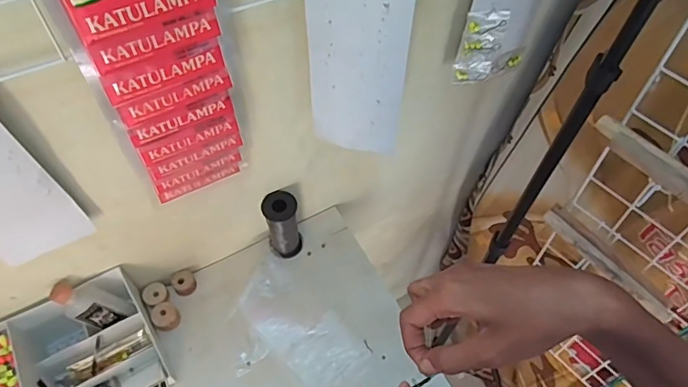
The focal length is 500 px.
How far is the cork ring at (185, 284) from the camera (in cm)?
75.3
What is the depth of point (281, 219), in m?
0.73
